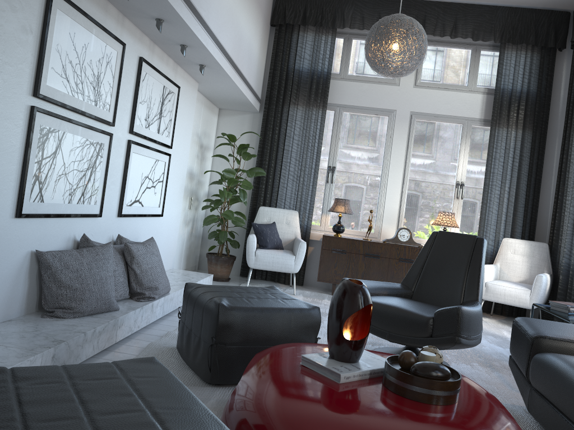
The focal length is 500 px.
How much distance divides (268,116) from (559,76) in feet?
10.5

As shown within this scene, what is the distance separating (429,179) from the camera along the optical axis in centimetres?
552

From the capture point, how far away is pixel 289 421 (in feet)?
4.42

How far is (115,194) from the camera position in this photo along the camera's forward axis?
10.7 feet

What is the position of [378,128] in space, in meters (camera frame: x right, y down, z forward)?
(1.04, -0.75, 5.61)

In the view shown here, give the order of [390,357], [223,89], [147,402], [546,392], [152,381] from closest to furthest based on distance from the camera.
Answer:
1. [147,402]
2. [152,381]
3. [390,357]
4. [546,392]
5. [223,89]

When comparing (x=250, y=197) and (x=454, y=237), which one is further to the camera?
(x=250, y=197)

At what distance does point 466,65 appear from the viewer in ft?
18.1

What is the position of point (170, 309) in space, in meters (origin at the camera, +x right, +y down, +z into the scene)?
(-0.81, 0.79, 3.44)

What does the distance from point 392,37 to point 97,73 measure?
2239mm

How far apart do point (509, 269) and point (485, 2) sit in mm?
2856

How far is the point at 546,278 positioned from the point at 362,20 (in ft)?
10.6

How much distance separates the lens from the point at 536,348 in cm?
230

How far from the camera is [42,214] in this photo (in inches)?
96.7

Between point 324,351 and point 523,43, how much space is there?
4660mm

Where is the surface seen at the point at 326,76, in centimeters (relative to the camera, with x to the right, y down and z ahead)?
(44, -133, 558)

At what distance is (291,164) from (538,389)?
372 cm

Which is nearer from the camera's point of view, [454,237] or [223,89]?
[454,237]

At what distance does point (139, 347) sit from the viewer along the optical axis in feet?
8.71

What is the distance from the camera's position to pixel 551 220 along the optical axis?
5340 mm

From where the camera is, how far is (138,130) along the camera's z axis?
11.3ft

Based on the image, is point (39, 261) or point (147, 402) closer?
point (147, 402)

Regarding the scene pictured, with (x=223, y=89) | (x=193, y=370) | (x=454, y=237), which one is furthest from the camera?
(x=223, y=89)
